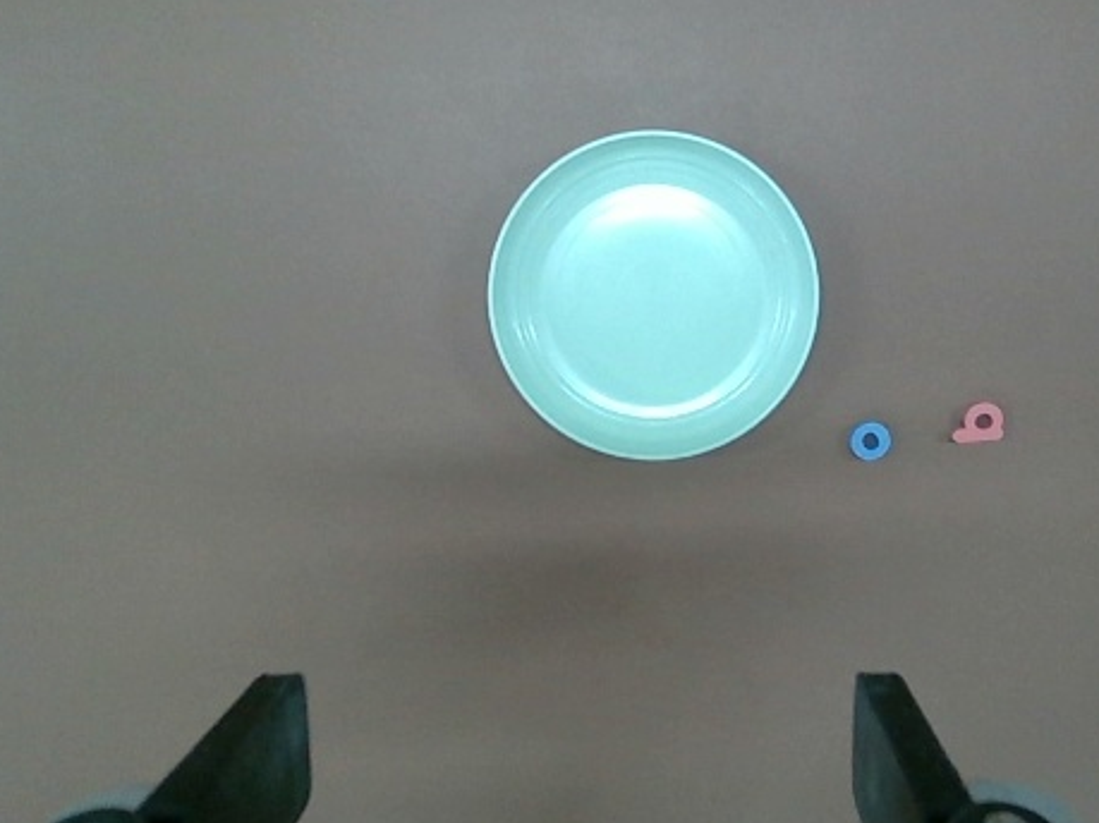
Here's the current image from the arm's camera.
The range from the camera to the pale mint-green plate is 57.4 centimetres.
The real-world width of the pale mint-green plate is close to 19.6 centimetres.
